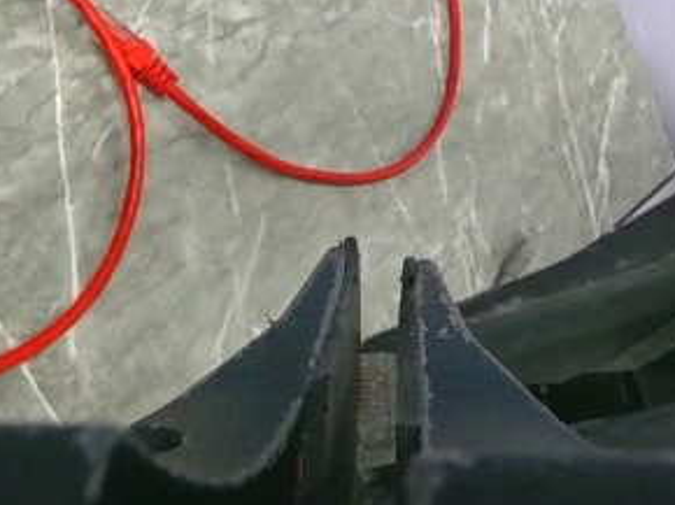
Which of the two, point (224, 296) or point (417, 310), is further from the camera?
point (224, 296)

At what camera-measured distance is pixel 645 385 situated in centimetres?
20.6

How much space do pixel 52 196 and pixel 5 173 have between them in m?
0.019

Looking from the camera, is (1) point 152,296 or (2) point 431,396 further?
(1) point 152,296

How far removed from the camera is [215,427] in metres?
0.082

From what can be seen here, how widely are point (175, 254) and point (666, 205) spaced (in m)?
0.250

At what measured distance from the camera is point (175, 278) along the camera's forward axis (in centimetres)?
38.0

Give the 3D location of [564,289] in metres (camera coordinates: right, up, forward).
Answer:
(0.042, -0.007, 0.166)

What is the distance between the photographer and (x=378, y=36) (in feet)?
1.584

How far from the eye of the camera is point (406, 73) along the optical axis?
49.4 cm

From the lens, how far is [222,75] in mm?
410

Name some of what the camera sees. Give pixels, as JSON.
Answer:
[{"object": "loose red cable", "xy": [140, 59]}]

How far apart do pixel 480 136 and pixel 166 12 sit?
0.209 meters

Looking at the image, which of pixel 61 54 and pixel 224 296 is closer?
pixel 61 54

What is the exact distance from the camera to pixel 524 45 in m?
0.573

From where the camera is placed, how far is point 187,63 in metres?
0.399

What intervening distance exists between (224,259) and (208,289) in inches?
0.61

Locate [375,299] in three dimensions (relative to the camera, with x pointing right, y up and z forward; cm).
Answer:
(0.5, -0.6, 12.3)
